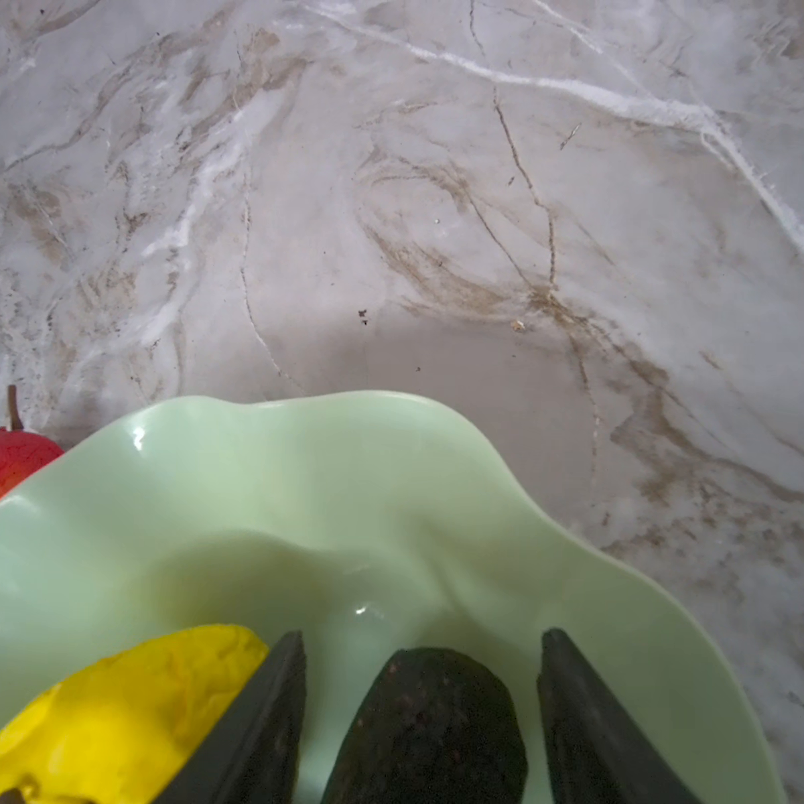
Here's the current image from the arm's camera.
If you stood in front of the camera looking at it, would the lumpy yellow fruit near (126, 717) be on your right?
[A] yes
[B] no
A
Swiping the lumpy yellow fruit near (126, 717) away from the gripper: left or right, from the camera's view?
[A] right
[B] left
B
